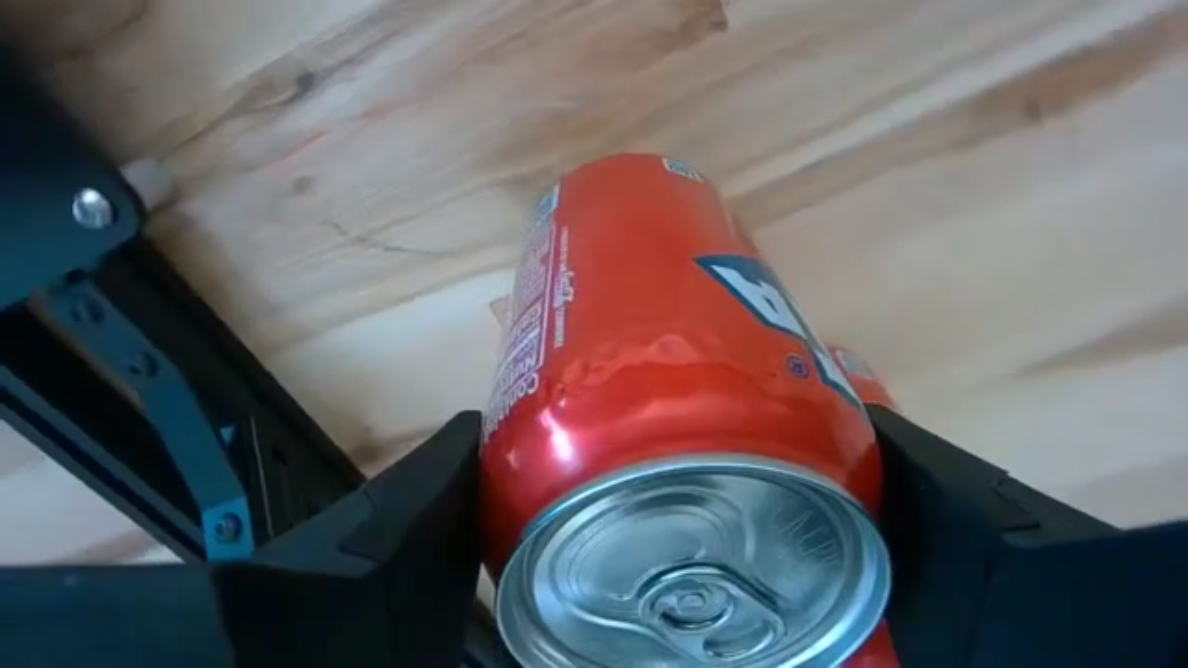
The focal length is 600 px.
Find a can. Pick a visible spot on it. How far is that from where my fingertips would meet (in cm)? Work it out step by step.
Where the fingertips would meet: pixel (654, 444), depth: about 11.0 cm
Can: pixel (687, 553), depth: about 7.6 cm
Ahead = object depth - fingertip depth = 7.6 - 11.0 = -3.4 cm
Right of the fingertips: about 0.1 cm
Down from the fingertips: about 0.8 cm
Total distance = sqrt(ahead^2 + right^2 + down^2) = sqrt((-3.4)^2 + 0.1^2 + 0.8^2) = 3.5 cm
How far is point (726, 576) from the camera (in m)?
0.077
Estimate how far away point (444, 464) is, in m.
0.082
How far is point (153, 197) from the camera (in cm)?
17.8
